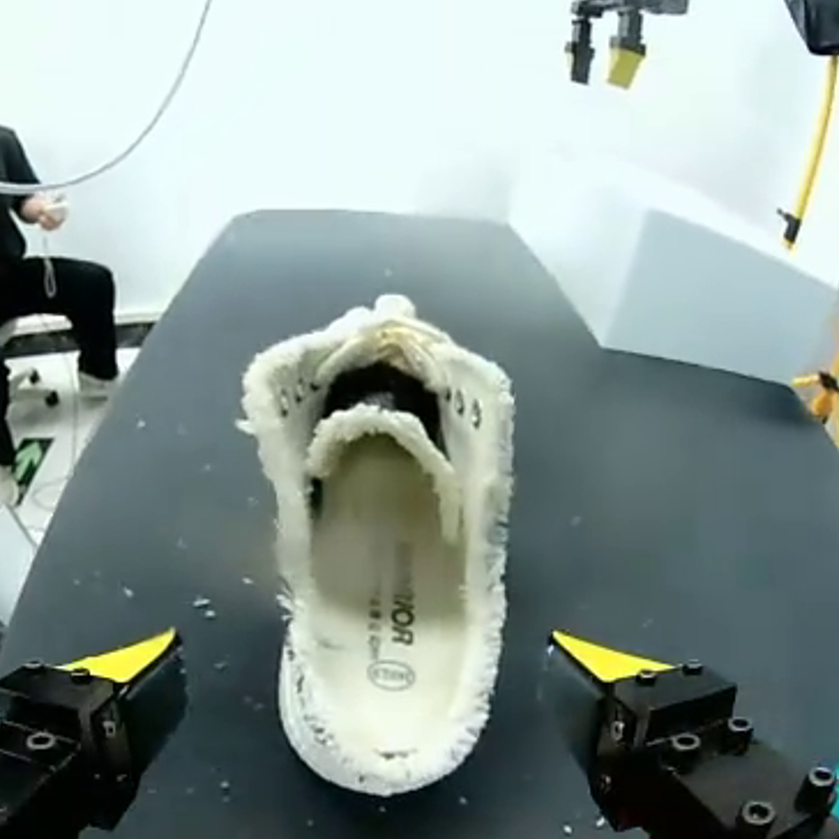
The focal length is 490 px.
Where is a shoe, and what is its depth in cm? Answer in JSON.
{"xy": [379, 482], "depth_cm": 21.8}
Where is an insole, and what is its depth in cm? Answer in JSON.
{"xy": [379, 605], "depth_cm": 18.5}
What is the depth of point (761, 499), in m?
0.275
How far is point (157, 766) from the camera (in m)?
0.151
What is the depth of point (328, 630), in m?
0.171
